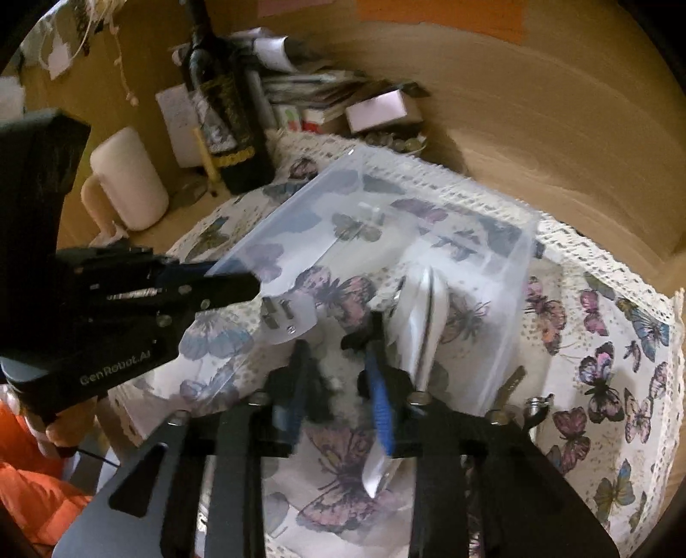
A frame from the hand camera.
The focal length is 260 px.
Operator: So how far away from us is the point at (562, 313) in this picture? Use a full sentence.
Robot: The depth of the point at (562, 313) is 173 mm.
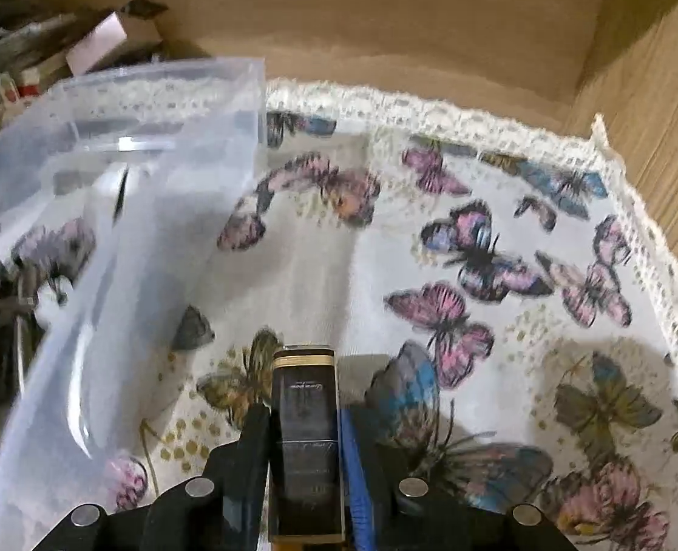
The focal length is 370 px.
Operator: So how far away from us is the point at (304, 79) in this picture? Use a full sentence.
Robot: The depth of the point at (304, 79) is 345 mm.
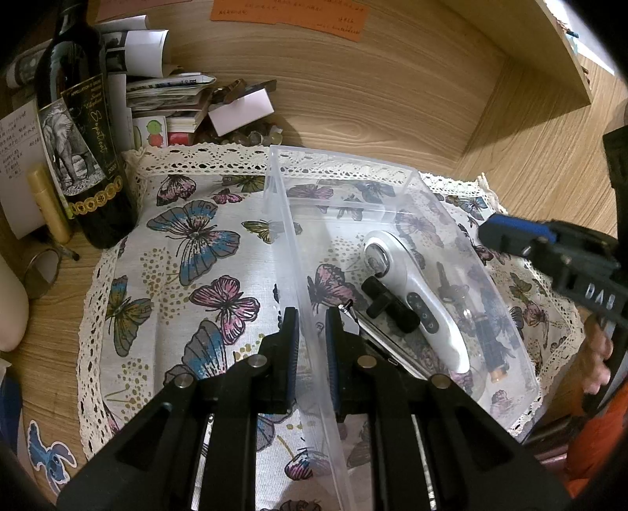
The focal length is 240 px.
Operator: So how far away from us is the point at (357, 336) in this picture? Use a full sentence.
Robot: The depth of the point at (357, 336) is 93 mm.
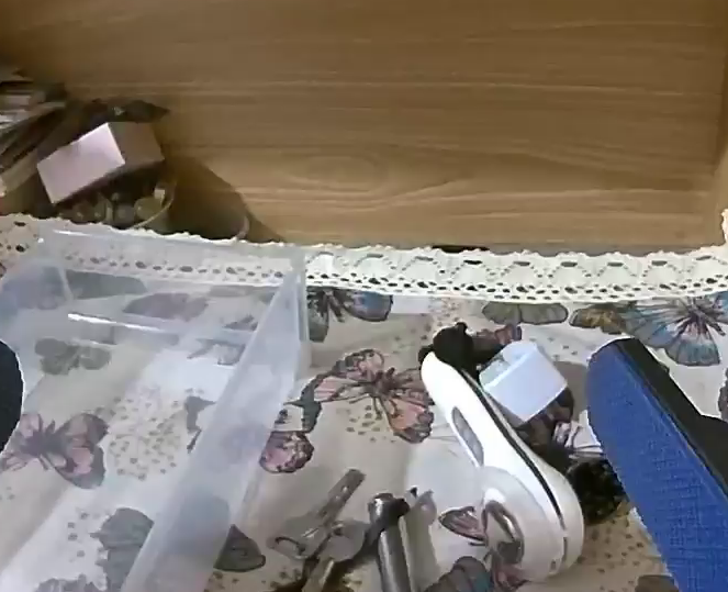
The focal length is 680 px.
Operator: So how far away from us is the point at (10, 461) in this picture? Use a full sentence.
Robot: The depth of the point at (10, 461) is 318 mm.
